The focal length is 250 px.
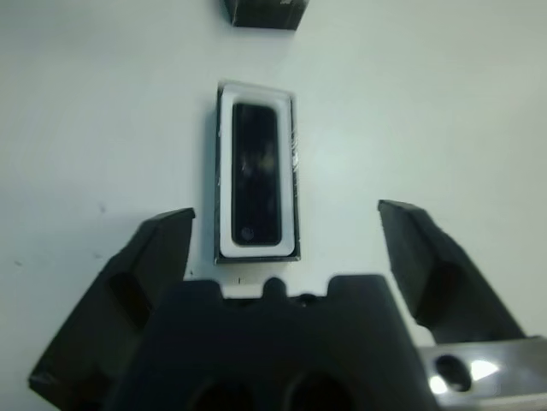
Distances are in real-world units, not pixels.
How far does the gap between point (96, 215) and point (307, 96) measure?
15.9 centimetres

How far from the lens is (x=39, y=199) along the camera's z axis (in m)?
0.130

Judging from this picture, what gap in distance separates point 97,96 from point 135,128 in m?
0.027

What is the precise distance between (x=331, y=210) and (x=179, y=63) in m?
0.140

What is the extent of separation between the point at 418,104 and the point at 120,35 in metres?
0.234

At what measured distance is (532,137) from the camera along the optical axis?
272 mm

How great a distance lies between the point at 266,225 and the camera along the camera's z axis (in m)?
0.143

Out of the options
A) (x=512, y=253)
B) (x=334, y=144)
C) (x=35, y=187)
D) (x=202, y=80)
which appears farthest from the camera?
(x=512, y=253)

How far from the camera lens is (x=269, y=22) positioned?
182mm

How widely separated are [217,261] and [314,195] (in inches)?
3.26

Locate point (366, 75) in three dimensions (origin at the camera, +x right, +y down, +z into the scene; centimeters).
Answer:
(7.1, -12.1, 21.3)

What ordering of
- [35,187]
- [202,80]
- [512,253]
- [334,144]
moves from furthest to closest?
[512,253]
[334,144]
[202,80]
[35,187]

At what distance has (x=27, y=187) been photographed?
0.129 meters

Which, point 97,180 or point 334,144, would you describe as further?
point 334,144

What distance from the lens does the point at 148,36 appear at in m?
0.160

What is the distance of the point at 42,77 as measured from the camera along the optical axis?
137 mm

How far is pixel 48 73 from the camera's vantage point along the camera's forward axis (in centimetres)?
13.9

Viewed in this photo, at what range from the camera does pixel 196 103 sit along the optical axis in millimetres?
163

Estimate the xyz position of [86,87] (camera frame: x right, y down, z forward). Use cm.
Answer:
(-11.3, -7.6, 14.4)

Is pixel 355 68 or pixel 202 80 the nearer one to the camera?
pixel 202 80

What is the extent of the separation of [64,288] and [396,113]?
0.258 metres

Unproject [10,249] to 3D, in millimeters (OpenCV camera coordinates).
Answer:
(-135, 15, 122)
